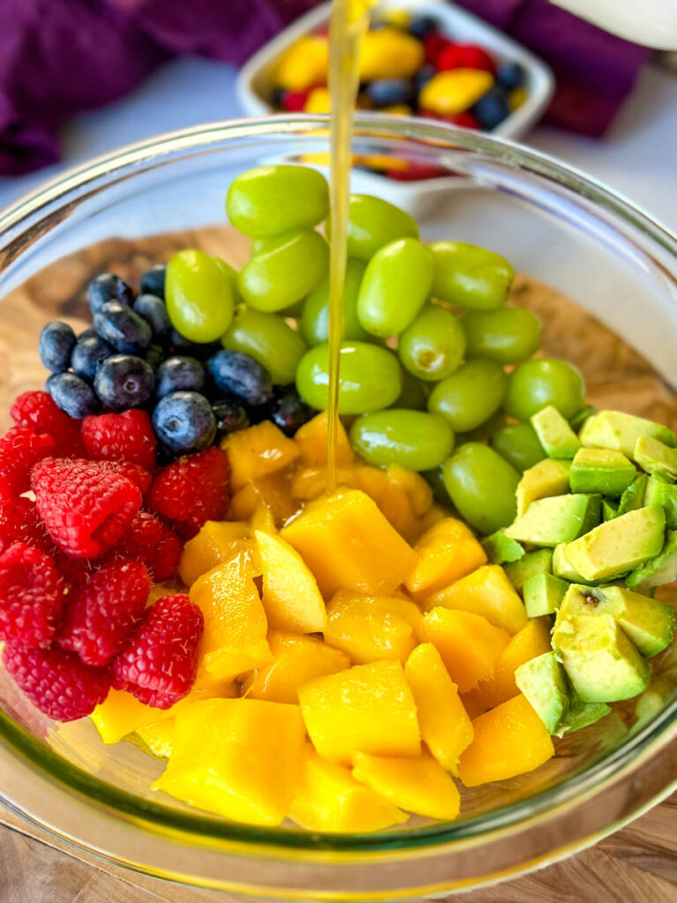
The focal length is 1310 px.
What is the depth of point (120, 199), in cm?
35.9
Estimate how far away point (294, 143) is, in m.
0.36
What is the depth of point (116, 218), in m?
0.36
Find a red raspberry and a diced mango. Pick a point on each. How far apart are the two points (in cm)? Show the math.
Red raspberry: at (161, 652), depth ≈ 26.4 cm
Diced mango: at (236, 758), depth ≈ 25.3 cm
Difference in the image plane ≈ 2.5 cm
Depth difference = 26.4 − 25.3 = 1.1 cm
Total distance = √(difference in the image plane² + depth difference²) = √(2.5² + 1.1²) = 2.7 cm
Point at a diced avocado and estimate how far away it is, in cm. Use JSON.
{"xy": [618, 544], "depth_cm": 27.9}
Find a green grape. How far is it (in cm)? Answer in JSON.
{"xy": [354, 379], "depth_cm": 31.1}
